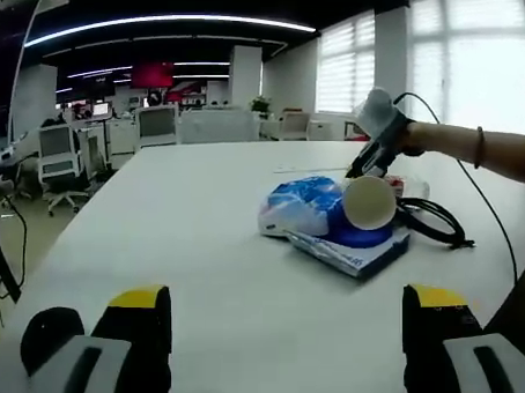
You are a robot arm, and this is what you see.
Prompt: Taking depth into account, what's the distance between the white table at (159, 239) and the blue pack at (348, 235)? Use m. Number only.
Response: 0.253

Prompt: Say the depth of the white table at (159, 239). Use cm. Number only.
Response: 29.0

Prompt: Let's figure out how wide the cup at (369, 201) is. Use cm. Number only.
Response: 7.5

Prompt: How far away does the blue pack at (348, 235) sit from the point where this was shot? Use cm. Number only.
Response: 30.1

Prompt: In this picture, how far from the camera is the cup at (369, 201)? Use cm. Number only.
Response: 31.5

